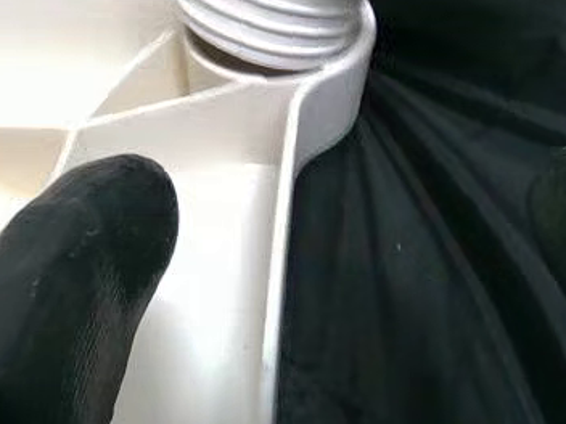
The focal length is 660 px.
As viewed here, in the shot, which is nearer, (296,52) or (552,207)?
(552,207)

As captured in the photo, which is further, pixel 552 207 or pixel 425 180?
pixel 425 180

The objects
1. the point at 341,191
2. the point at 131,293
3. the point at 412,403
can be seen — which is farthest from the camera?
the point at 341,191

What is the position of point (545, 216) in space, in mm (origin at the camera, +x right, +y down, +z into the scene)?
(38, 0, 95)

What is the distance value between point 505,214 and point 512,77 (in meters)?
0.060

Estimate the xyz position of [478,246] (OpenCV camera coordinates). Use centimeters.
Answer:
(5.2, 0.9, 17.4)

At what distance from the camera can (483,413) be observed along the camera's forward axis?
5.77 inches

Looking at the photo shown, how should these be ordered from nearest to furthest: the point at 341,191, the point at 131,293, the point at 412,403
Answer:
the point at 131,293 < the point at 412,403 < the point at 341,191

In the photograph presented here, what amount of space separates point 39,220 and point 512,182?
147 mm

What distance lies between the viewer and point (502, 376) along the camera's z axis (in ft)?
0.498

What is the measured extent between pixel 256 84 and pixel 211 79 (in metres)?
0.019

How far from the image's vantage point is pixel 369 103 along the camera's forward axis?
0.212 meters

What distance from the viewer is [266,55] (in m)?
0.168

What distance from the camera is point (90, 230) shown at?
2.96 inches

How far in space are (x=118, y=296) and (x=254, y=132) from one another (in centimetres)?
10.6

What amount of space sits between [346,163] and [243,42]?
52mm

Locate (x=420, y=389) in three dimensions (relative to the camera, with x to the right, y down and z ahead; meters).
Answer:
(0.031, 0.039, 0.150)

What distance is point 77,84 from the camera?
0.646 ft

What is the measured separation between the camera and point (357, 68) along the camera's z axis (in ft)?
0.594

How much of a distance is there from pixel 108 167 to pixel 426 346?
0.311ft

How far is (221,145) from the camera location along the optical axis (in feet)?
0.589

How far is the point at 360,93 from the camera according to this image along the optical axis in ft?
0.645

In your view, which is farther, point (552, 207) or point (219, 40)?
point (219, 40)
